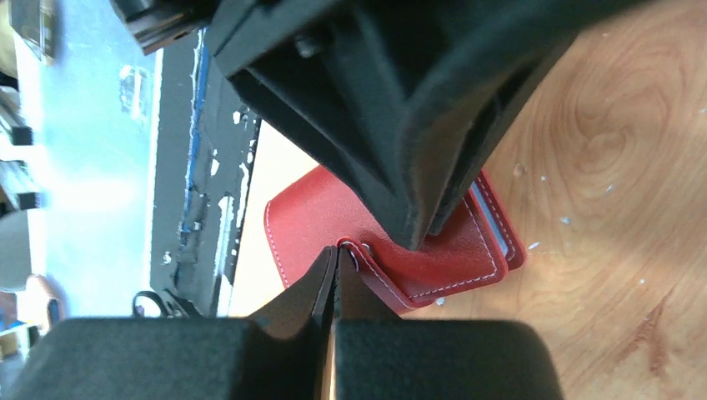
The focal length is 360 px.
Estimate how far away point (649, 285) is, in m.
0.111
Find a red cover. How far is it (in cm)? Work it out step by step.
Pixel: (318, 217)
Opposite edges: (268, 236), (520, 245)
Size in the image = √((520 - 268)² + (245 - 236)²) = 252 px
Physical size ≈ 10.6 cm
Distance from the camera = focal length × physical size / size in the image = 360 × 10.6 / 252 = 15.1 cm
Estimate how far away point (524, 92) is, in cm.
6.7
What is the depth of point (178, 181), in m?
0.283
